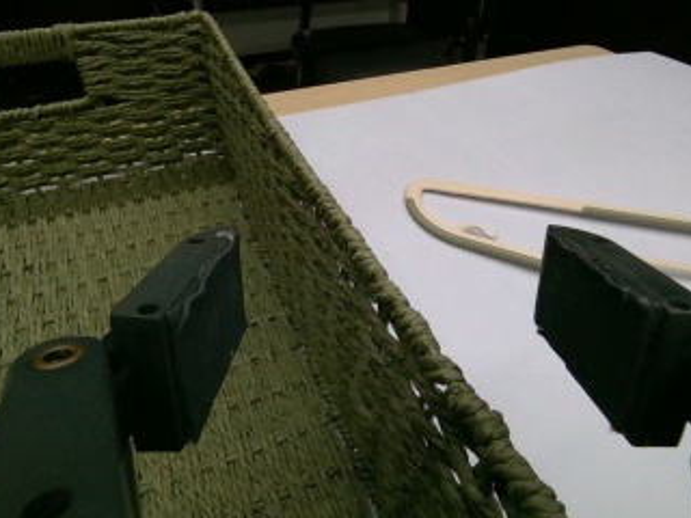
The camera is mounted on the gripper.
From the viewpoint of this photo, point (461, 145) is 432 mm away.
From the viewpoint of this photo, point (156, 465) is 212 mm away.
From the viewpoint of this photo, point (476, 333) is 269 mm away.
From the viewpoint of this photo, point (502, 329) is 271 mm away.
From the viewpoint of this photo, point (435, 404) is 118 mm away.
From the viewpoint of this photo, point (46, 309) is 278 mm away.
